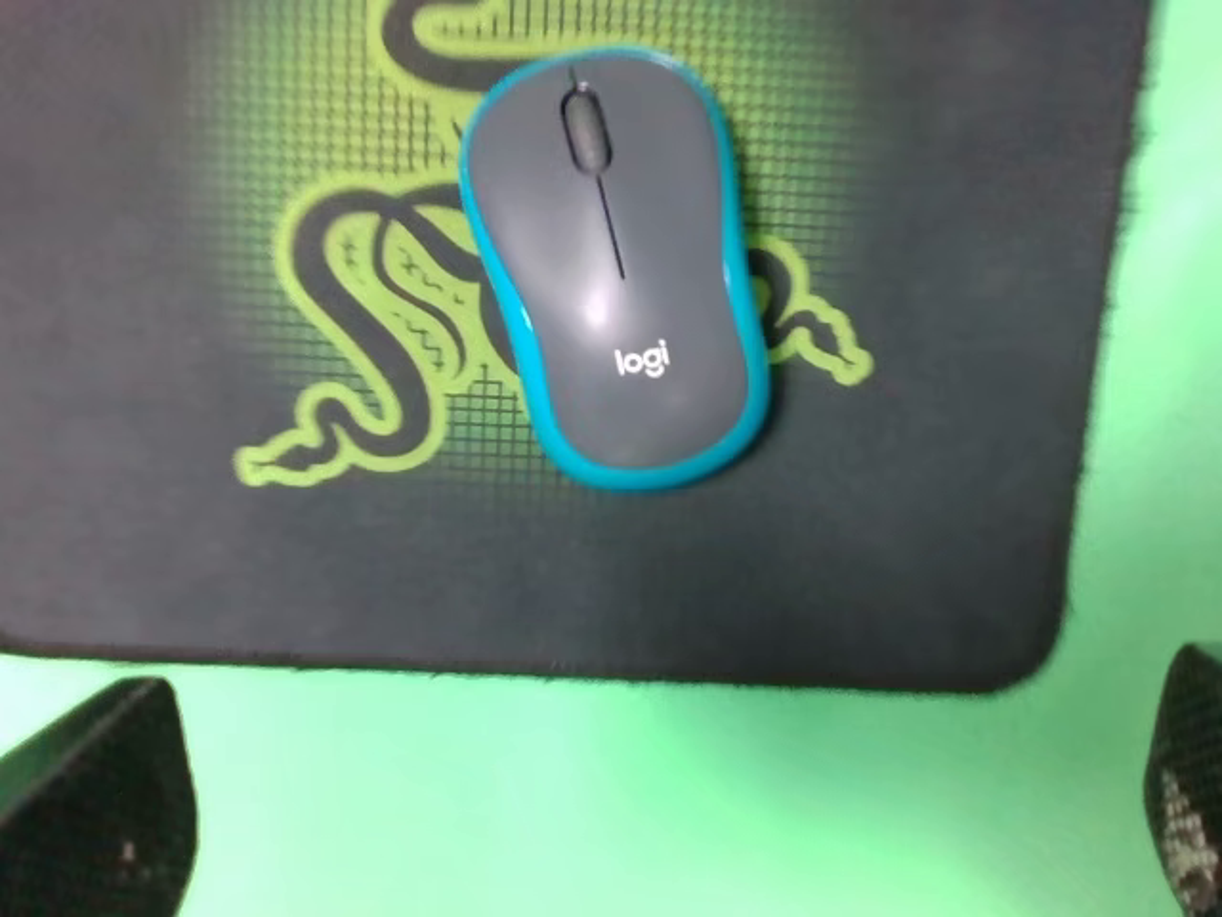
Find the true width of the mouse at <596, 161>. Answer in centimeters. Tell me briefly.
Maybe 5.4 centimetres.
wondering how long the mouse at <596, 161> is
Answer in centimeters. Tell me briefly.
around 9.4 centimetres
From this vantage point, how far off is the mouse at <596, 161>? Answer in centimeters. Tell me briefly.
I'd say 23.5 centimetres.
